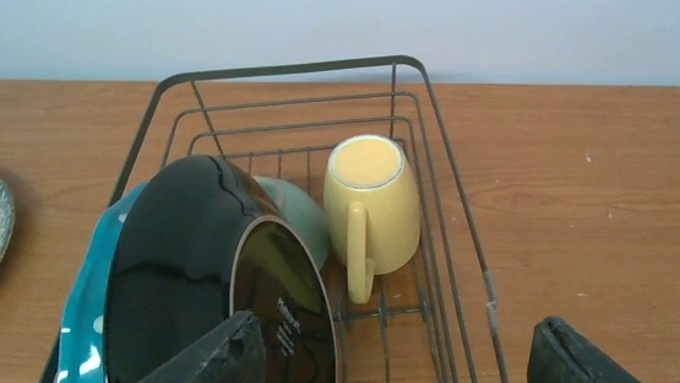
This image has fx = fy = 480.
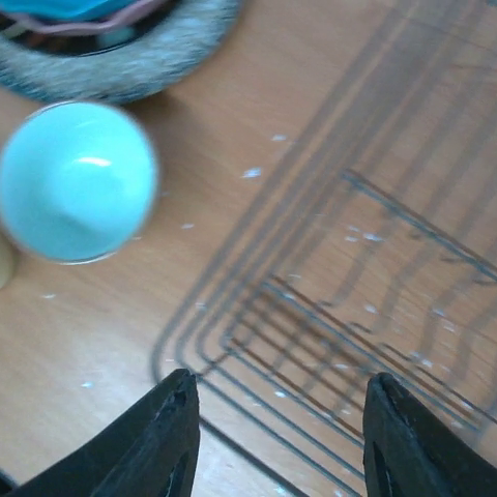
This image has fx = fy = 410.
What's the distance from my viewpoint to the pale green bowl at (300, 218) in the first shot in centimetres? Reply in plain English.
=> Roughly 39.6 centimetres.
